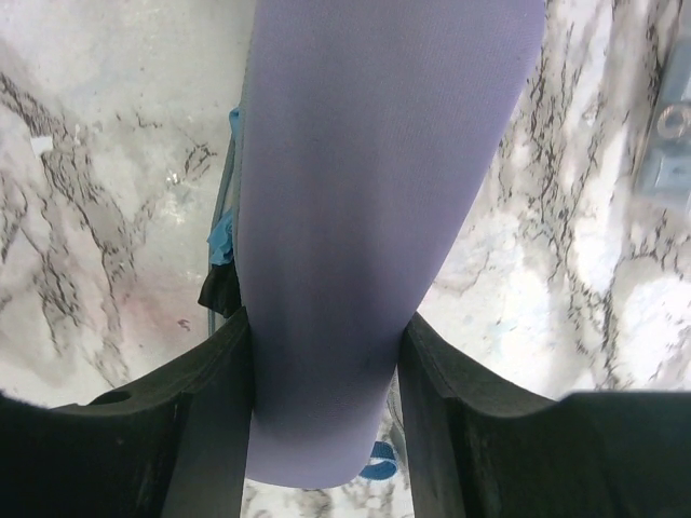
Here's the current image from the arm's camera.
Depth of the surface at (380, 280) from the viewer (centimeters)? approx. 10.6 cm
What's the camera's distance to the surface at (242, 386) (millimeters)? approx. 107 mm
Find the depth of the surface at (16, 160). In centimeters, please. approx. 14.3 cm
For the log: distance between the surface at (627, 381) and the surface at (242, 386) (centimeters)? approx. 21.9 cm
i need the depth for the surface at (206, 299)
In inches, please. approx. 5.8 in
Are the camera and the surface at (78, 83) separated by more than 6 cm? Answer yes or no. yes
